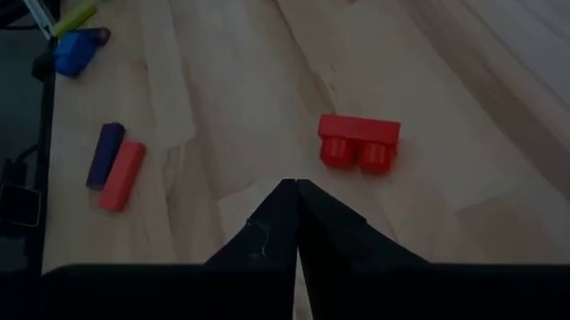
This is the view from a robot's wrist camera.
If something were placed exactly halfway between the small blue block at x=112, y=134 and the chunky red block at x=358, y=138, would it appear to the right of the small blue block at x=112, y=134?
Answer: yes
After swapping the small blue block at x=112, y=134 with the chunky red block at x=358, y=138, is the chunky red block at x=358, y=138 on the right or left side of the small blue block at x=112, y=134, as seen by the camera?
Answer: left
